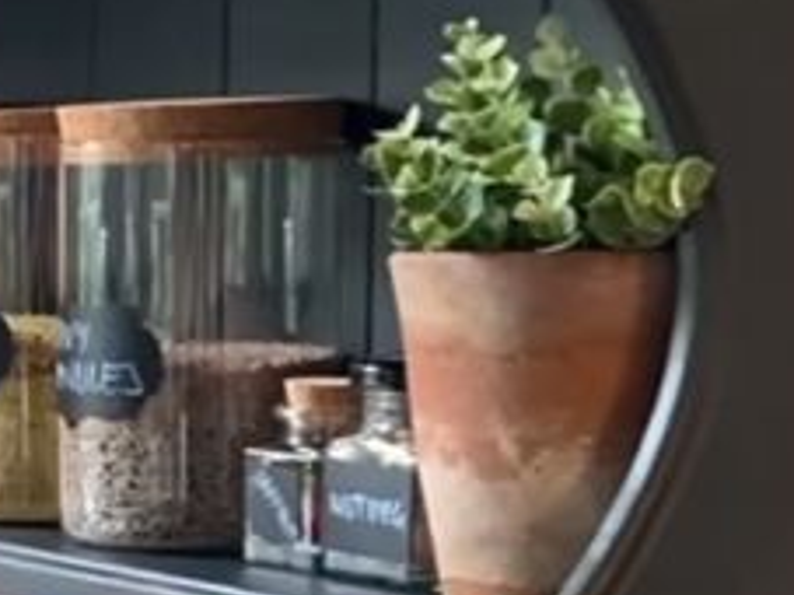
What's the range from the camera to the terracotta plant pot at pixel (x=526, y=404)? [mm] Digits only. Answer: 1498
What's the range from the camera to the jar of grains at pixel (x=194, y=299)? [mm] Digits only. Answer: 1711
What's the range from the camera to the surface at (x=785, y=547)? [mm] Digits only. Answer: 1510
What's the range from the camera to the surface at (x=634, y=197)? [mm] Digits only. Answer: 1474
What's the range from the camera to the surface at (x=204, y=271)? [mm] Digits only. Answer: 1712
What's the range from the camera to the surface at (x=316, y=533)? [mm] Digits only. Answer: 1638
